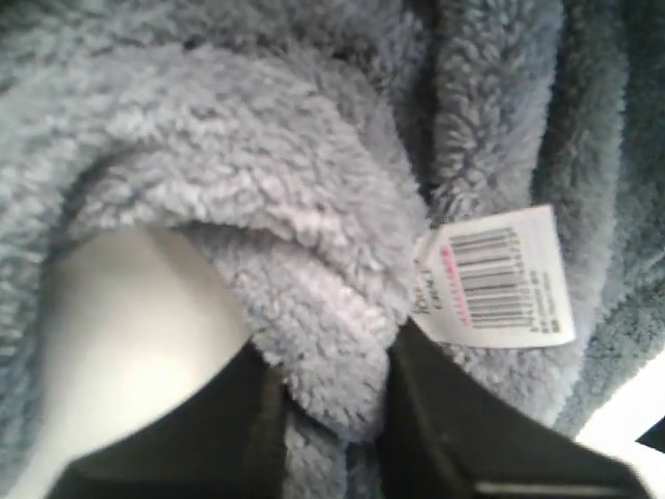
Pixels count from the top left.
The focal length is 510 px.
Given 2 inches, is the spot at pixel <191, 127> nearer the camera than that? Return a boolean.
false
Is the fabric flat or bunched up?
The fabric is bunched up in folds.
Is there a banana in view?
No, there isn't.
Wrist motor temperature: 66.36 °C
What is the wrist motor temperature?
The wrist motor temperature is 66.36 °C.
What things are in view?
A fluffy grey cloth, a white tag with a barcode, a pale surface and dark gripper fingers are in view.
